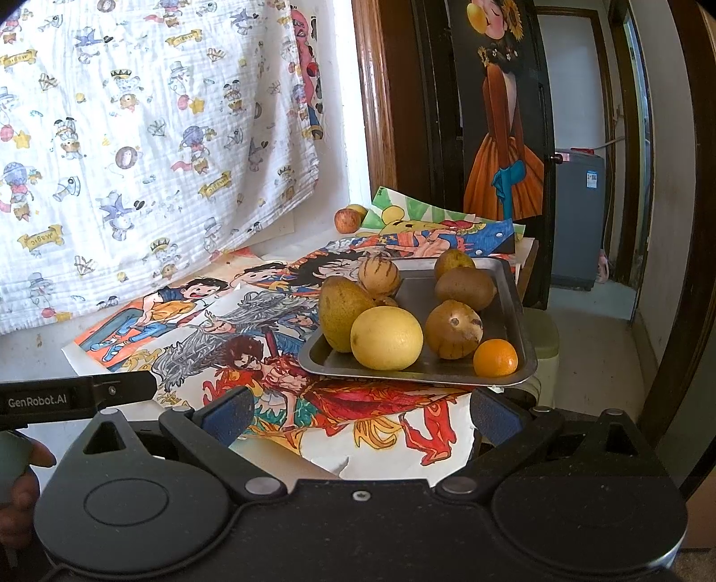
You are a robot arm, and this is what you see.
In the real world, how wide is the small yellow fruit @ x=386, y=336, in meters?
0.057 m.

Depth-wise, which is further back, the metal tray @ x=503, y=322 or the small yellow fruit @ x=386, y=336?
The metal tray.

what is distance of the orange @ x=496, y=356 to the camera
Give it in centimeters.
23.6 cm.

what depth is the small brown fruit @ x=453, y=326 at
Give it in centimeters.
26.7 cm.

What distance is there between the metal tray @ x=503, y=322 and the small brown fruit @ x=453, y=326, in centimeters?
9.2 cm.

